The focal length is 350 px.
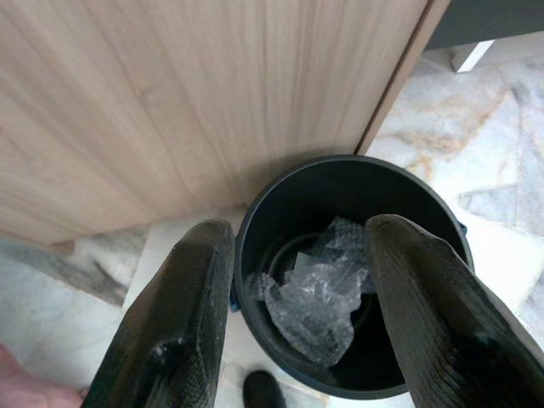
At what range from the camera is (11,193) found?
0.397m

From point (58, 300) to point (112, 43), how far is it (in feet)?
2.046

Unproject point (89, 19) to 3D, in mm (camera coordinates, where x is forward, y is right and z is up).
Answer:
(213, -116, 115)

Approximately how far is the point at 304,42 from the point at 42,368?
0.735m

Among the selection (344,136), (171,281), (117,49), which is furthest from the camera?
(344,136)

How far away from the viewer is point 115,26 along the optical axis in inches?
8.74

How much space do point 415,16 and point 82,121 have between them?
298mm

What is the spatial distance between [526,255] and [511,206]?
0.350 ft

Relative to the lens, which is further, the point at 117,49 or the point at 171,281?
the point at 117,49

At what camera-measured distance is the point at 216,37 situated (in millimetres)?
252

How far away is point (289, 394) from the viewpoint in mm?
617

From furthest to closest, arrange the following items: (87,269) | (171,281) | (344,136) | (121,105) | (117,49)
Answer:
(87,269), (344,136), (121,105), (117,49), (171,281)

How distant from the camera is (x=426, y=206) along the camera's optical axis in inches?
18.38

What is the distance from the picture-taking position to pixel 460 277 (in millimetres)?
65

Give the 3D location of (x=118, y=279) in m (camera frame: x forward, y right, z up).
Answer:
(0.688, -0.314, -0.151)

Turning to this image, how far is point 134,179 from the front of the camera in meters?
0.443

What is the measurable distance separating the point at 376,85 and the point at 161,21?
9.25 inches

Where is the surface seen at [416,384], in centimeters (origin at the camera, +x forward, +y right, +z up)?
(7.3, 3.0, -3.8)

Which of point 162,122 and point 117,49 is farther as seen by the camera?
point 162,122

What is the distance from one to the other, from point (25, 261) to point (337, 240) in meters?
0.631

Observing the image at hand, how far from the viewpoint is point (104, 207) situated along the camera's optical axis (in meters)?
0.511

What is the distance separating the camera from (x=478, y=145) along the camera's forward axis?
0.781 m

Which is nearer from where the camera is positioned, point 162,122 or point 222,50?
point 222,50
